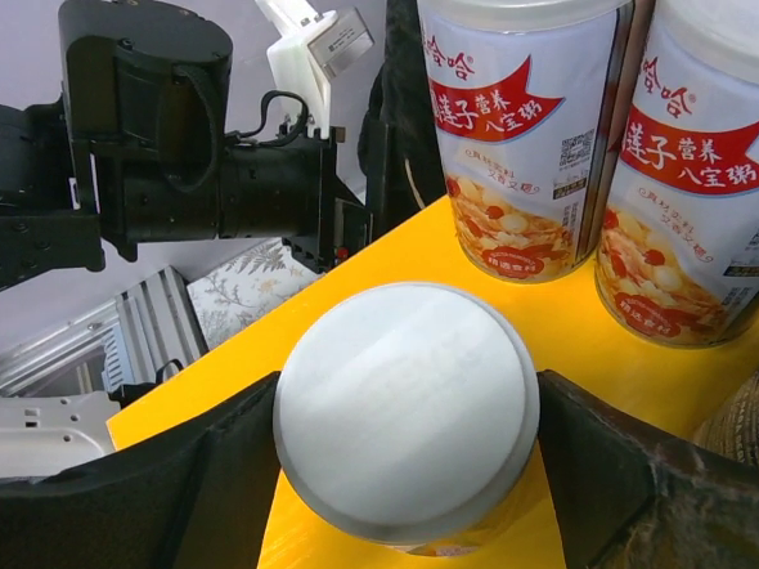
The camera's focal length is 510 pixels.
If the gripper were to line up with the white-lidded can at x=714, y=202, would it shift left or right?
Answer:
right
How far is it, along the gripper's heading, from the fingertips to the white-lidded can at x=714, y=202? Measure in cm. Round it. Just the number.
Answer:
2
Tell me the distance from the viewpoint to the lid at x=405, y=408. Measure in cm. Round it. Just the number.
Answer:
12
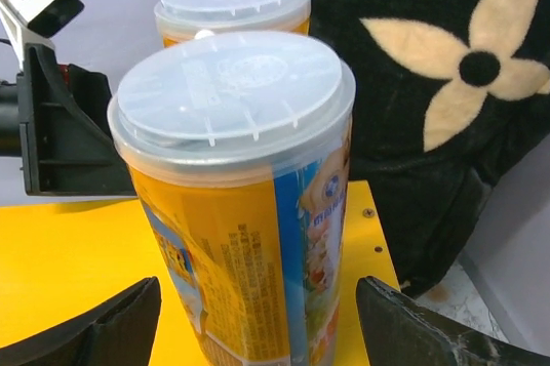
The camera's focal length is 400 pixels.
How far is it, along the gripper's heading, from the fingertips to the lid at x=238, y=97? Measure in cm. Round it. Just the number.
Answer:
1
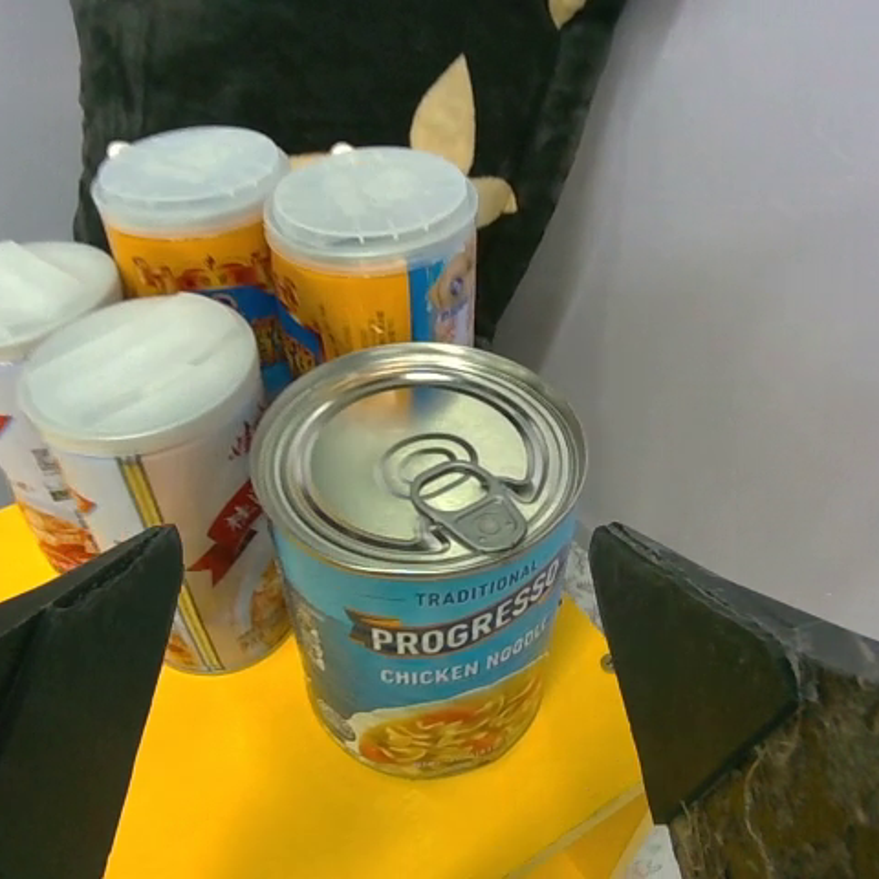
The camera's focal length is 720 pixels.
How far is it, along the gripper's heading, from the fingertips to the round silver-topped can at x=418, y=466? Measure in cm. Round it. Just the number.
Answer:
3
